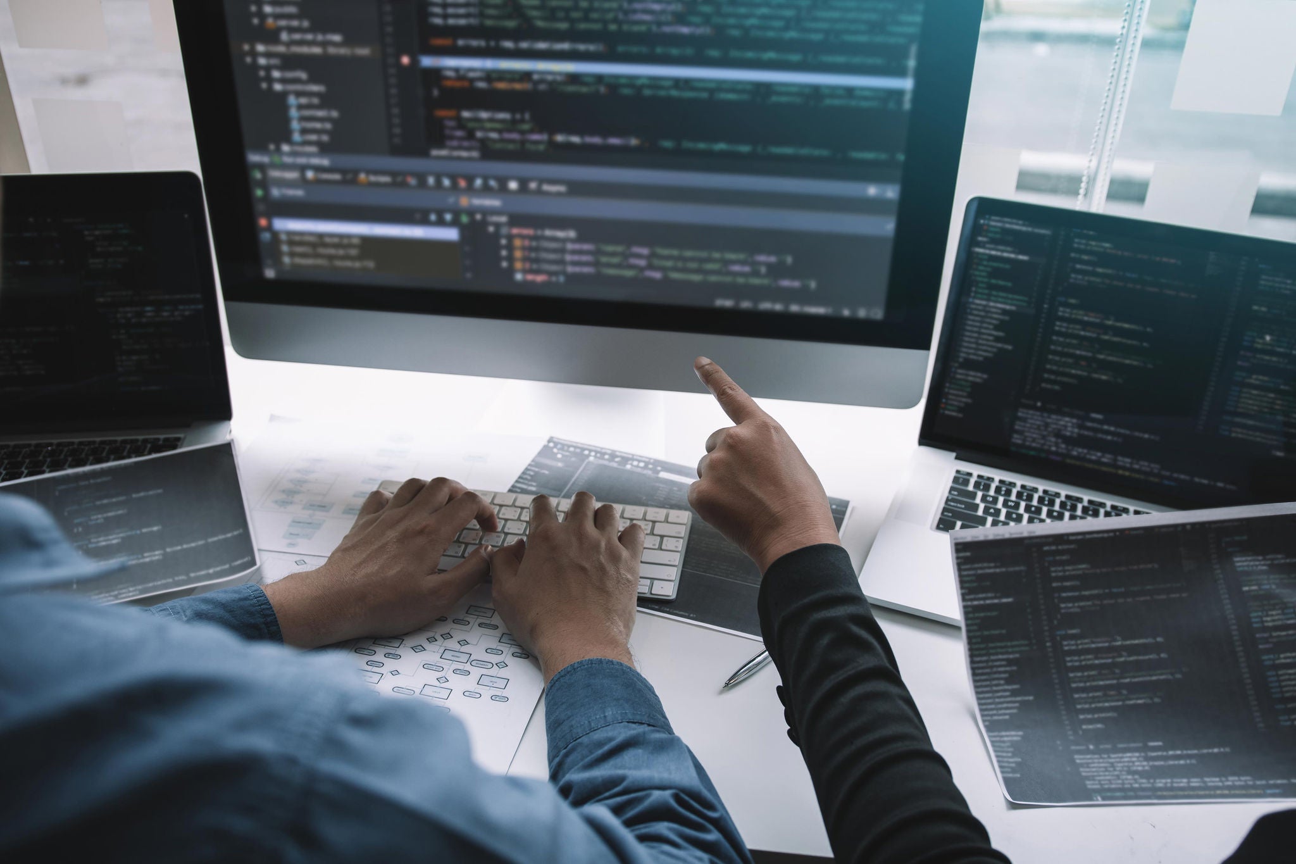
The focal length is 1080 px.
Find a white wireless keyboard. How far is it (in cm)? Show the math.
Pixel: (648, 517)
Opposite edges: (381, 488), (687, 548)
Size in pixels = √((687 - 381)² + (548 - 488)²) = 312 px
True size ≈ 26.0 cm
Depth = focal length · true size / size in pixels = 1080 · 26.0 / 312 = 90.0 cm
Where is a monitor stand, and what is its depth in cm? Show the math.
Pixel: (581, 414)
Opposite edges: (488, 407), (664, 423)
Size in pixels = √((664 - 488)² + (423 - 407)²) = 177 px
True size ≈ 18.0 cm
Depth = focal length · true size / size in pixels = 1080 · 18.0 / 177 = 109.8 cm
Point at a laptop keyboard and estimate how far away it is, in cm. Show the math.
Pixel: (1016, 504)
Opposite edges: (943, 504), (1146, 512)
Size in pixels = √((1146 - 943)² + (512 - 504)²) = 203 px
True size ≈ 17.5 cm
Depth = focal length · true size / size in pixels = 1080 · 17.5 / 203 = 93.1 cm
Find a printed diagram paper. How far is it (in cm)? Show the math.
Pixel: (352, 468)
Opposite edges: (248, 494), (543, 442)
Size in pixels = √((543 - 248)² + (494 - 442)²) = 300 px
True size ≈ 27.8 cm
Depth = focal length · true size / size in pixels = 1080 · 27.8 / 300 = 100.1 cm
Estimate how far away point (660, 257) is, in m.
0.886
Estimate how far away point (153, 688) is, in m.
0.424
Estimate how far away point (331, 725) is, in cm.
44.0
